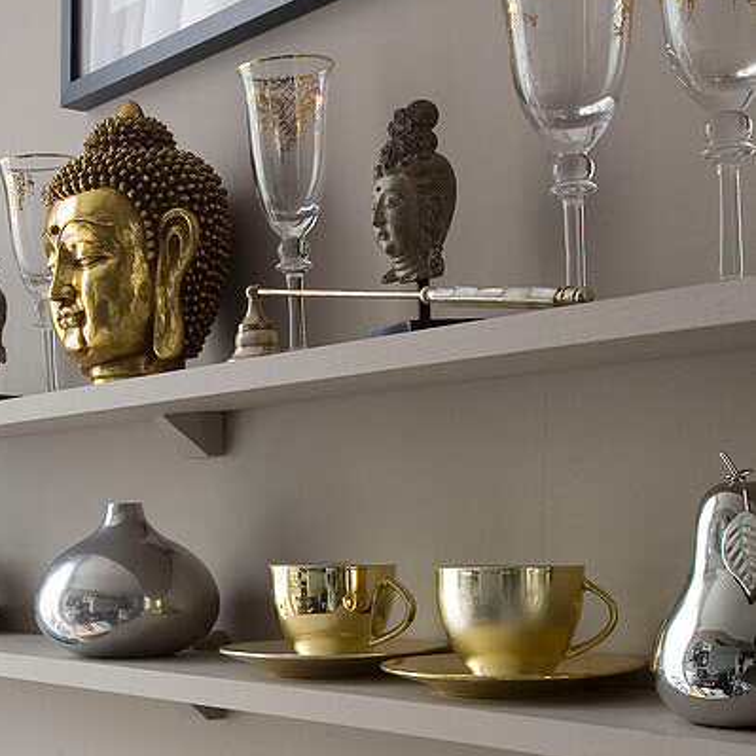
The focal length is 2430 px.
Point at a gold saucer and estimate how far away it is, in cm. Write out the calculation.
Location: (516, 684)
Edge pixels: (385, 673), (647, 671)
Apparent size = √((647 − 385)² + (673 − 671)²) = 262 px
Actual size ≈ 14.7 cm
Distance from the camera = focal length × actual size / apparent size = 2430 × 14.7 / 262 = 136.3 cm
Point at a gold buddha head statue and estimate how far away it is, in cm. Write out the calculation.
Location: (135, 251)
Edge pixels: (131, 376), (137, 107)
Apparent size = √((137 − 131)² + (376 − 107)²) = 269 px
Actual size ≈ 18.7 cm
Distance from the camera = focal length × actual size / apparent size = 2430 × 18.7 / 269 = 168.9 cm
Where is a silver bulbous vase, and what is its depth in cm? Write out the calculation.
Location: (127, 592)
Edge pixels: (35, 594), (216, 590)
Apparent size = √((216 − 35)² + (594 − 590)²) = 181 px
Actual size ≈ 12.5 cm
Distance from the camera = focal length × actual size / apparent size = 2430 × 12.5 / 181 = 167.8 cm
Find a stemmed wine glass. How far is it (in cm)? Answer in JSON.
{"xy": [713, 21], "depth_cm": 125.7}
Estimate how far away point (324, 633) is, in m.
1.484
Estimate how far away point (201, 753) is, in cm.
177.9
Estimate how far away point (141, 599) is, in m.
1.651
